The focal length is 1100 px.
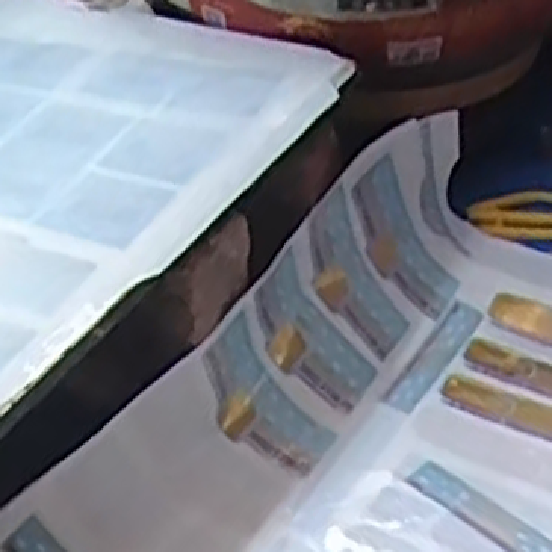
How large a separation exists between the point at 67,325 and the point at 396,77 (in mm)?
253

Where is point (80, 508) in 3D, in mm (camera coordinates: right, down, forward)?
(-82, 99, 467)

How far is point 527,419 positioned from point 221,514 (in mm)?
160

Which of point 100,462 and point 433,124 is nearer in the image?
point 100,462

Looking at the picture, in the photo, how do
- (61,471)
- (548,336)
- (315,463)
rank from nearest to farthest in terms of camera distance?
(61,471), (315,463), (548,336)

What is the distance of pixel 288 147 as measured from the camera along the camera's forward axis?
492 millimetres

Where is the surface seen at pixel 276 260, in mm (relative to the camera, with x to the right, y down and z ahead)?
(0, -7, 517)

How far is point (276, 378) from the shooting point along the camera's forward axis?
0.533 meters

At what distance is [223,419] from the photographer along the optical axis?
51.6 cm

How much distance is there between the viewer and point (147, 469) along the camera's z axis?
1.587 feet

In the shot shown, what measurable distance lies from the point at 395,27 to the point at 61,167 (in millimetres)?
182

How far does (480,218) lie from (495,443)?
0.165 metres

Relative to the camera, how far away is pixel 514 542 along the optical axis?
1.571 feet

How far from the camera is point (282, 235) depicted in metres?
0.518

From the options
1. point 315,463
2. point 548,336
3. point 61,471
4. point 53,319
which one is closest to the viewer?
point 53,319

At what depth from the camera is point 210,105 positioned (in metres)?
0.520

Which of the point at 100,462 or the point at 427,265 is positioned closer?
the point at 100,462

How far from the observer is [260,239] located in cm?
50.6

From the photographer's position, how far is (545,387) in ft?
1.814

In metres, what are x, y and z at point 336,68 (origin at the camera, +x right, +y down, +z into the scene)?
(0.029, -0.099, 0.534)

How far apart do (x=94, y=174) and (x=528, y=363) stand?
243 millimetres

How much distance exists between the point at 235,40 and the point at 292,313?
0.146 meters

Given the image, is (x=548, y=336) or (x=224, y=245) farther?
(x=548, y=336)
